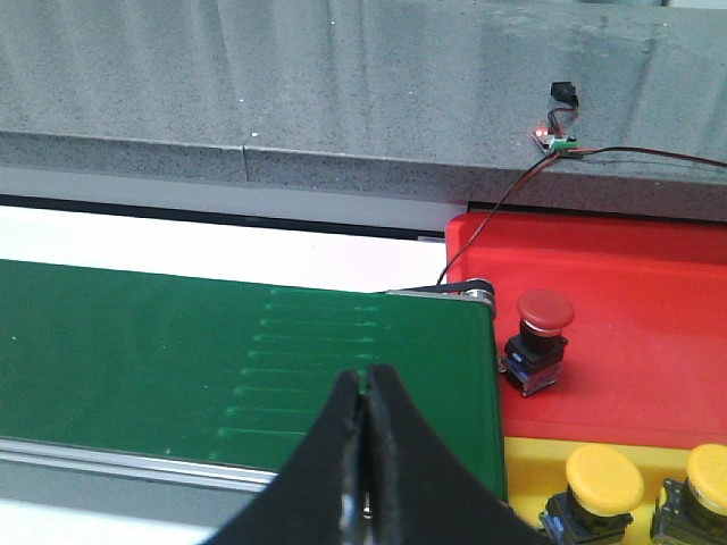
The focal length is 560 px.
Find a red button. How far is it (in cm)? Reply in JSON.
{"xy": [546, 309], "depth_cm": 38.4}
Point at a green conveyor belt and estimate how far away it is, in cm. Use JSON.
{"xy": [130, 362], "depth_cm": 35.5}
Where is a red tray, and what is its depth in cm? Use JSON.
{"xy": [642, 380], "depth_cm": 43.1}
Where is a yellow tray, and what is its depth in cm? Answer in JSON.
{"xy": [536, 460], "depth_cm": 34.9}
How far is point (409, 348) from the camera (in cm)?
36.6
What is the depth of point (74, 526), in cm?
34.5
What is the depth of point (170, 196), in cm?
59.4
